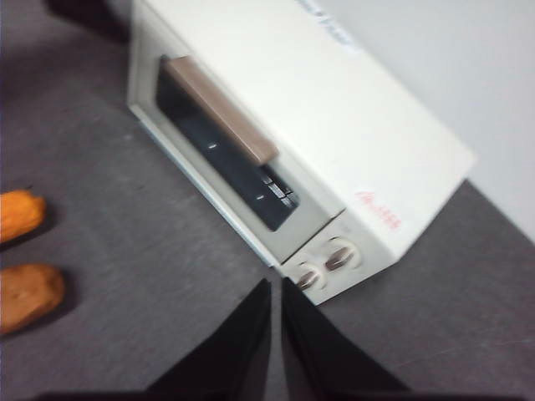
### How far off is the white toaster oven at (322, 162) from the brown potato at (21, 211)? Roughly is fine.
Approx. 12 in.

